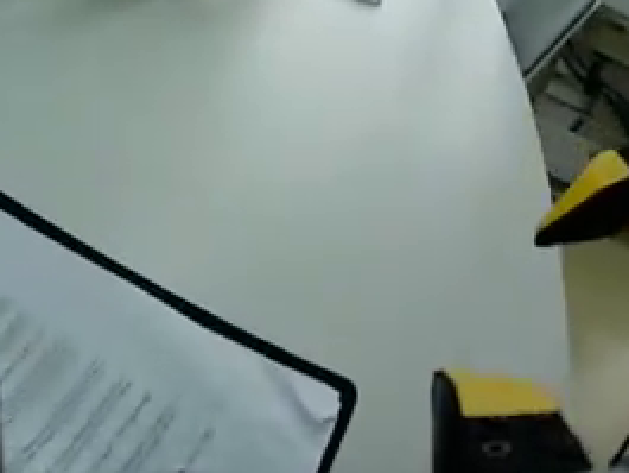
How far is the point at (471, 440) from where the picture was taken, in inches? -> Maybe 3.4 in.
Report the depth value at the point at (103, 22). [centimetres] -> Somewhere near 47.6 cm.
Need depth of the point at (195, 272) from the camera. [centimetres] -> 27.9 cm or so.
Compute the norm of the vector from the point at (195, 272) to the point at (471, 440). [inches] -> Looks like 8.5 in.
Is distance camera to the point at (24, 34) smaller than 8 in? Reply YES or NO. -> NO
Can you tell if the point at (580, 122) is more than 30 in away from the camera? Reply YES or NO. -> YES
